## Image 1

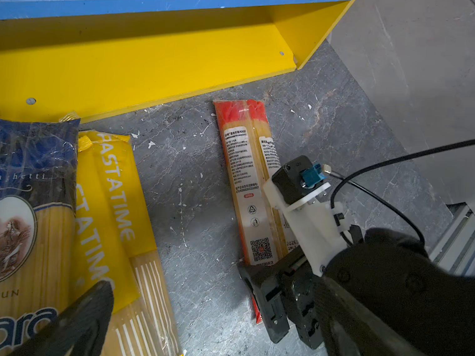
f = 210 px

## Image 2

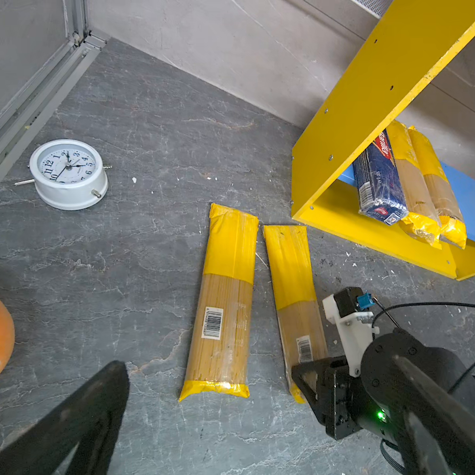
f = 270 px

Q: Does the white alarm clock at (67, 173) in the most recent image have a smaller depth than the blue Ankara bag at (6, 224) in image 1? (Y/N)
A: N
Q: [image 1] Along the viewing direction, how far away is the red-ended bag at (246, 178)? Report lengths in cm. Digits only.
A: 28.5
